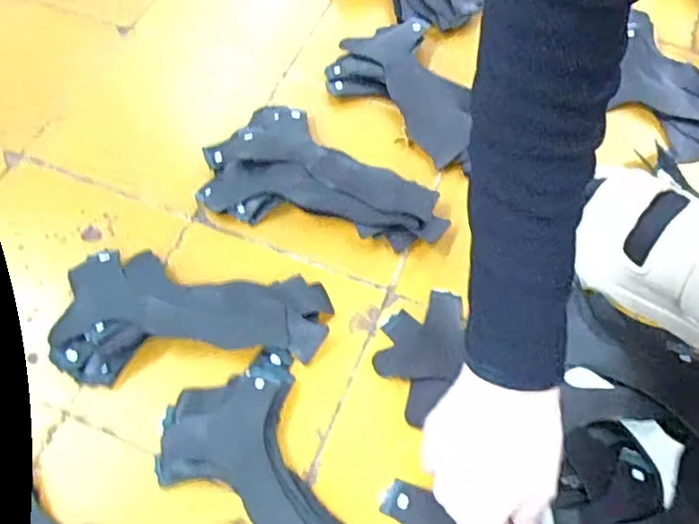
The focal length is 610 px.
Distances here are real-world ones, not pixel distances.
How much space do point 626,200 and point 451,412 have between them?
0.854 feet

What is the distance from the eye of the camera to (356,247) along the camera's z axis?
1.826 feet

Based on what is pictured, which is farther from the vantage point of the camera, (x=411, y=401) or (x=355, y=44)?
(x=355, y=44)

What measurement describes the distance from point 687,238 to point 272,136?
374 mm

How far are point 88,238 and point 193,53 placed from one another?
28.1 cm

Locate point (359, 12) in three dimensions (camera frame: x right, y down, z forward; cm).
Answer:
(1.2, -29.3, 71.9)

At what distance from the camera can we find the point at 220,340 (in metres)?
0.50

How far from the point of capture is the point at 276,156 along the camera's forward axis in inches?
22.76

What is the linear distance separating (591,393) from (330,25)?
0.49 meters

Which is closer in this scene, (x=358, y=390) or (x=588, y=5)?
(x=588, y=5)

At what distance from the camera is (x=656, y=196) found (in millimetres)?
504

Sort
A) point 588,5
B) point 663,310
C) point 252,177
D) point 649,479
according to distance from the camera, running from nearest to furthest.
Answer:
point 588,5 < point 649,479 < point 663,310 < point 252,177

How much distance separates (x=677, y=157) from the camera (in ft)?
1.96

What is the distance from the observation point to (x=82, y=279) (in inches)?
20.74

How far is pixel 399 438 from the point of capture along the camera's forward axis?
0.47 meters

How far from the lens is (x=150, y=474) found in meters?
0.47

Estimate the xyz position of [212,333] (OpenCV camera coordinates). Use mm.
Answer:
(-112, 58, 502)

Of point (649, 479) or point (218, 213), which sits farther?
point (218, 213)

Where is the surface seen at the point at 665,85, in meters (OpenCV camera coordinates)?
(0.319, -0.178, 0.619)

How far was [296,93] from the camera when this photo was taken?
2.085 ft

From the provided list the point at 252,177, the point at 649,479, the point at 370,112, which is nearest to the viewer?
the point at 649,479

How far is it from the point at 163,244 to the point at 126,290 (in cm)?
6.1

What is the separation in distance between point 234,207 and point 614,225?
0.33m
